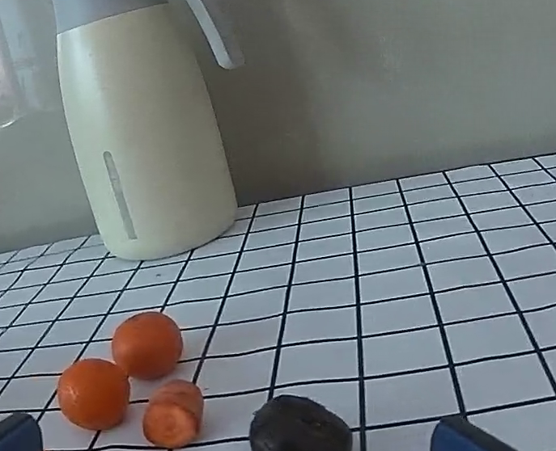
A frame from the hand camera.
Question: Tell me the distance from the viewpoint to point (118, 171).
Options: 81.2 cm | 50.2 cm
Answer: 50.2 cm

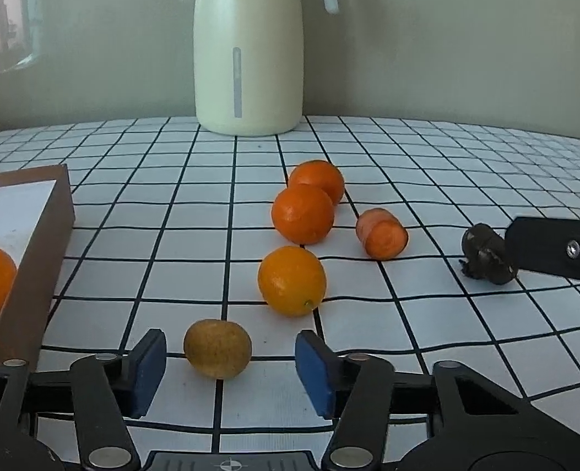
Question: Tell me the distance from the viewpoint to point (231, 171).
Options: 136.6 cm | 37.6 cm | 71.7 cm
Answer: 37.6 cm

